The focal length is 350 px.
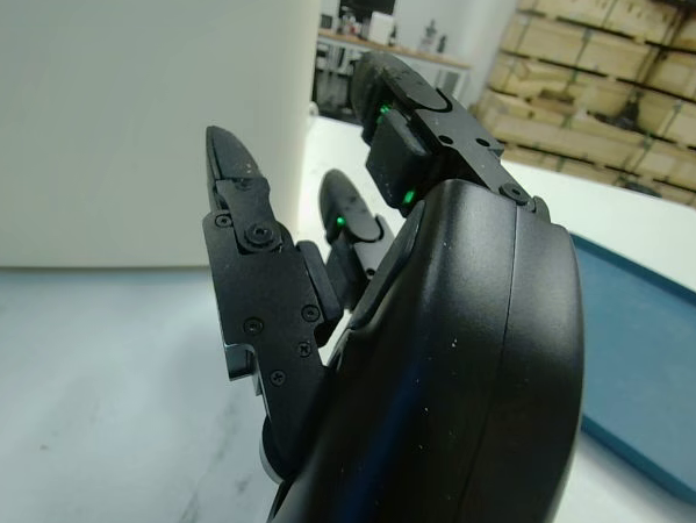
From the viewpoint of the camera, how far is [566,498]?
0.450 feet

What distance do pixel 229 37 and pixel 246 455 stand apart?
6.71 inches

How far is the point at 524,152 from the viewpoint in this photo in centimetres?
80.9

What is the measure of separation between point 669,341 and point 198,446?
0.264m

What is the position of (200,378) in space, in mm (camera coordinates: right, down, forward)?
(-65, 52, 152)

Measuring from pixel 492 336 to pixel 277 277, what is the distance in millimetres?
45

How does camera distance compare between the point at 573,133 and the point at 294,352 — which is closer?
the point at 294,352

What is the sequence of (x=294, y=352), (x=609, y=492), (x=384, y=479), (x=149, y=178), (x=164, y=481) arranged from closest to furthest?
(x=384, y=479) < (x=294, y=352) < (x=164, y=481) < (x=609, y=492) < (x=149, y=178)

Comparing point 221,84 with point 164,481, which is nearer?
point 164,481

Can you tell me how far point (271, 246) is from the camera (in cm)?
8.1

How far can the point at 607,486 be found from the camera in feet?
0.469

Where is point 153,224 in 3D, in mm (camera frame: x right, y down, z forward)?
(-104, -20, 182)

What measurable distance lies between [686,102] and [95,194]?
2.948 ft

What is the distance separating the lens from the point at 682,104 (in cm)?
63.0

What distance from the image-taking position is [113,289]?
0.182 metres

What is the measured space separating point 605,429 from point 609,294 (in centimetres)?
11.9

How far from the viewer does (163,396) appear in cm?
14.3

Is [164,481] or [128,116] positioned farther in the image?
[128,116]

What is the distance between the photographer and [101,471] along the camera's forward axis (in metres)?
0.118

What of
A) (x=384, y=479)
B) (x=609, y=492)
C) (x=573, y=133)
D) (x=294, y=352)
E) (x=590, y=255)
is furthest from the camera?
(x=573, y=133)

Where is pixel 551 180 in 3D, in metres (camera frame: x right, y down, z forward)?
(0.219, -0.087, 0.385)

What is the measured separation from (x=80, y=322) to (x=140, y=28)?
5.31 inches

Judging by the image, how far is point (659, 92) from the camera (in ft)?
2.191
